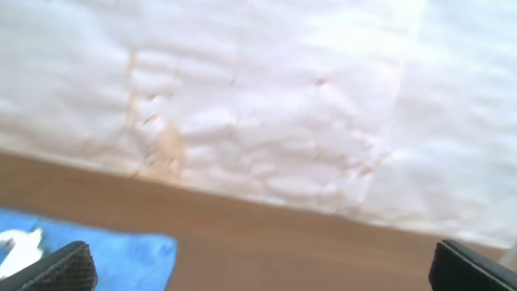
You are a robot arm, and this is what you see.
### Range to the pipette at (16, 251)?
40.1cm

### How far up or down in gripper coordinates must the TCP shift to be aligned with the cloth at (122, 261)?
down: 27.6cm

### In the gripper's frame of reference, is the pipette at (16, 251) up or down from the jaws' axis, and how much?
down: 22.7cm

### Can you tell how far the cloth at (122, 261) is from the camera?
45.2cm

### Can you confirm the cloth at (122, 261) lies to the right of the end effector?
nope

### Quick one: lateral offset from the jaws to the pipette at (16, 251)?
left: 29.0cm

